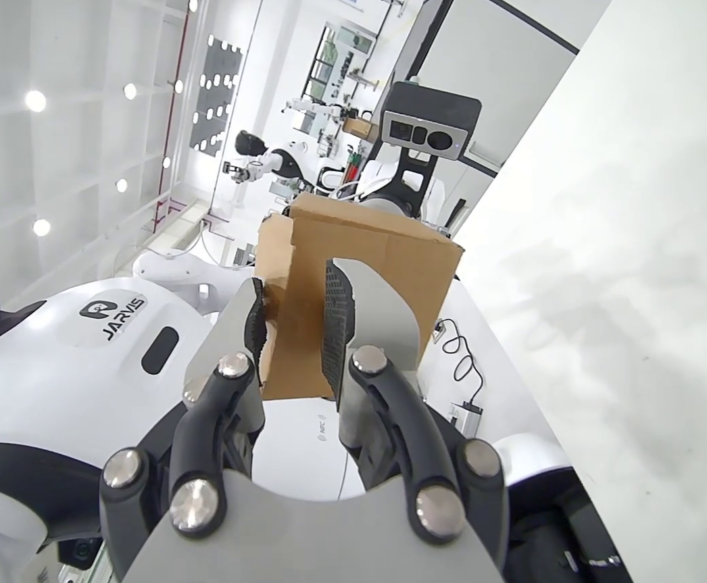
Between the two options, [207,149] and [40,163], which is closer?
[40,163]

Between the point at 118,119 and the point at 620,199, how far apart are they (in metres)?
6.205

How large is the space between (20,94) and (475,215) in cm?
488.1

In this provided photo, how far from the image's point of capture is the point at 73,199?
412.1cm

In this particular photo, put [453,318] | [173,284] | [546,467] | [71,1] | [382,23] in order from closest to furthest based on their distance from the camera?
1. [173,284]
2. [546,467]
3. [453,318]
4. [71,1]
5. [382,23]

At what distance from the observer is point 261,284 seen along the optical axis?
0.430ft

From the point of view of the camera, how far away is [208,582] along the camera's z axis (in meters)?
0.048

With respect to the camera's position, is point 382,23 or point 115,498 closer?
point 115,498

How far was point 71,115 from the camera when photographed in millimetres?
3712

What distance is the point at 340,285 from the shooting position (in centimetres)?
11.6

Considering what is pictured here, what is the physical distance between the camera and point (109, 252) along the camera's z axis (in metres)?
5.089

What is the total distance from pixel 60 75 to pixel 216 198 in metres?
3.028

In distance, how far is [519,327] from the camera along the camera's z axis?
523mm

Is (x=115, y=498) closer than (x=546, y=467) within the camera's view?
Yes

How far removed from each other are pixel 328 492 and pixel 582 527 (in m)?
0.712

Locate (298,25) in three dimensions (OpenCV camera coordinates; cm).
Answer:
(-104.4, -502.4, 582.0)

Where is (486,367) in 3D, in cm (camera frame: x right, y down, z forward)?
(61.7, 35.8, 157.8)

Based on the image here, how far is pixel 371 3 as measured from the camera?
5510 millimetres

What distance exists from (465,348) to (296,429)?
151.8 centimetres

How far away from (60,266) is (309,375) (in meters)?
5.826

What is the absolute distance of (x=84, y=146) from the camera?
403.7cm

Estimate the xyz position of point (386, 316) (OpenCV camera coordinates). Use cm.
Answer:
(0.9, 0.8, 10.2)

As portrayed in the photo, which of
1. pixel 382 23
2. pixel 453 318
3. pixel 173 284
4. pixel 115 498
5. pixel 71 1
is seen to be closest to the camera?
pixel 115 498
